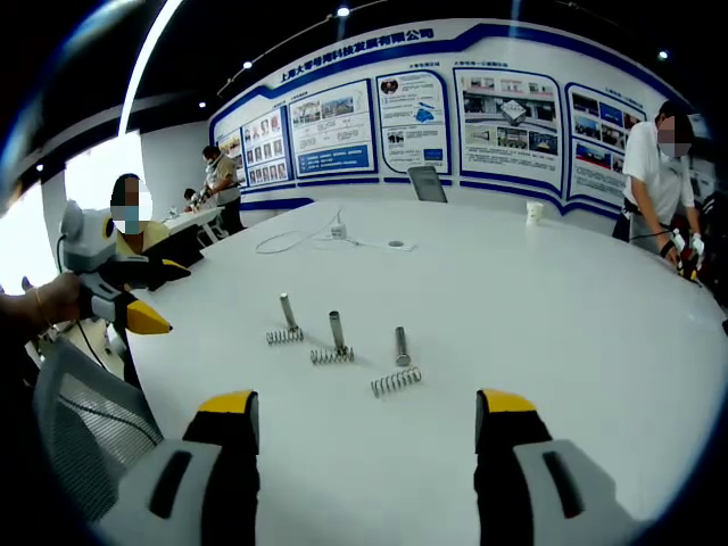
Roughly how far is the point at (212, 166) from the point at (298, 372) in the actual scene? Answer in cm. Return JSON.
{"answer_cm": 280.6}
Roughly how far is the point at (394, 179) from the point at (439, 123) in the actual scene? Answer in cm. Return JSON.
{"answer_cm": 74.8}
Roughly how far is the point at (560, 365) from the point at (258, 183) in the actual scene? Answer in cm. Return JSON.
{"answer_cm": 397.2}
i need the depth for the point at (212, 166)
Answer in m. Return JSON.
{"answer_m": 2.036}
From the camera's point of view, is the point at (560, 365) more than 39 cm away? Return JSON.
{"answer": false}
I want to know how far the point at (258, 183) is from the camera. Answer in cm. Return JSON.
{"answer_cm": 325.7}
